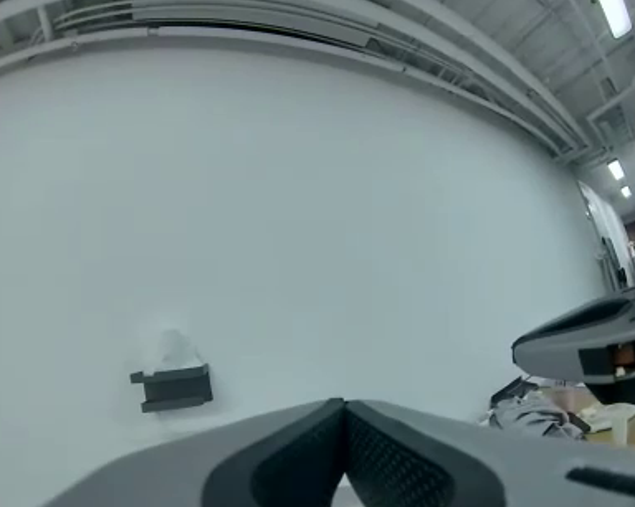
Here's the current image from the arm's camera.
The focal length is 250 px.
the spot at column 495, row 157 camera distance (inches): 59.2
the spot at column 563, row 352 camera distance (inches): 4.0
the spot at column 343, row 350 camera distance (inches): 27.5
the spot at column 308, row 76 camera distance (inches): 44.8
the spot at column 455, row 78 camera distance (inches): 59.2
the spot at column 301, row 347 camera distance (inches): 26.3
